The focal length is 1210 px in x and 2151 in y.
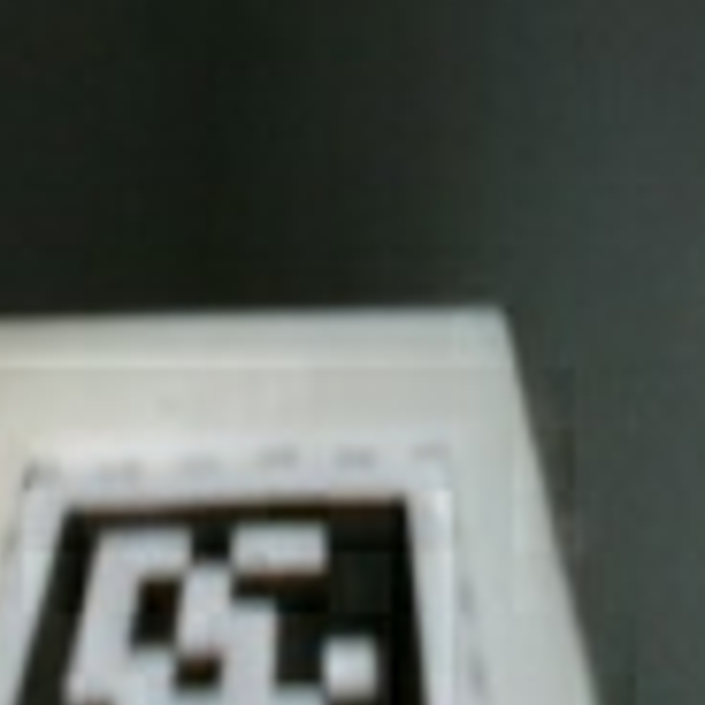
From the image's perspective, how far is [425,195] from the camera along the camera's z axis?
0.131m

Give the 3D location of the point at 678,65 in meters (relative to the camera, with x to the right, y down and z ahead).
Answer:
(0.035, -0.017, 0.128)

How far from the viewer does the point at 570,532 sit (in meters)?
0.143

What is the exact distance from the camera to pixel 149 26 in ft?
0.414

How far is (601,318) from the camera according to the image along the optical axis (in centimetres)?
13.5

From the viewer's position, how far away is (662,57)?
0.419ft

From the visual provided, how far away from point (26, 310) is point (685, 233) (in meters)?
0.073

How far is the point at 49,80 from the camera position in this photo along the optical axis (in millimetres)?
128

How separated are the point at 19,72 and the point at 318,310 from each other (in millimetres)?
35

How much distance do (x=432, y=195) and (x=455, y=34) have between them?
0.035 feet

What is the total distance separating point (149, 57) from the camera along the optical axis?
12.7cm

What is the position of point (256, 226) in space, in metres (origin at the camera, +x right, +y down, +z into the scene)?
(-0.011, -0.008, 0.132)

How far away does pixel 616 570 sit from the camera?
0.144m

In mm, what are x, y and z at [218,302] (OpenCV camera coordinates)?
(-15, -3, 135)

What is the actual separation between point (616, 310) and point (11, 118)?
0.221 feet

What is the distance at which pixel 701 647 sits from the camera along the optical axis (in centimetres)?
14.7
